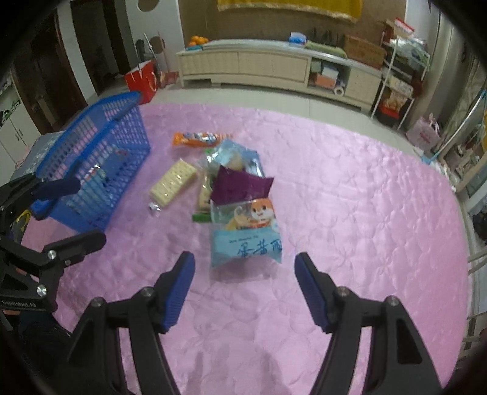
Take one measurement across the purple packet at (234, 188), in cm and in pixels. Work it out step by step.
True size ≈ 7.3 cm
Endpoints: (213, 184), (268, 196)
Apparent size = √((268 - 213)² + (196 - 184)²) = 56 px
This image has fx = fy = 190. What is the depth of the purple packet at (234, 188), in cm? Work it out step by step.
Distance = focal length × true size / apparent size = 190 × 7.3 / 56 = 24.8 cm
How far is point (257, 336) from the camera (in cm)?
17.5
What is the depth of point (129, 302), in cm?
6.2
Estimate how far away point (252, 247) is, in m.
0.201
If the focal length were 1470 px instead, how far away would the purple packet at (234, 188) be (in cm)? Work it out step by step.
Distance = focal length × true size / apparent size = 1470 × 7.3 / 56 = 191.6 cm
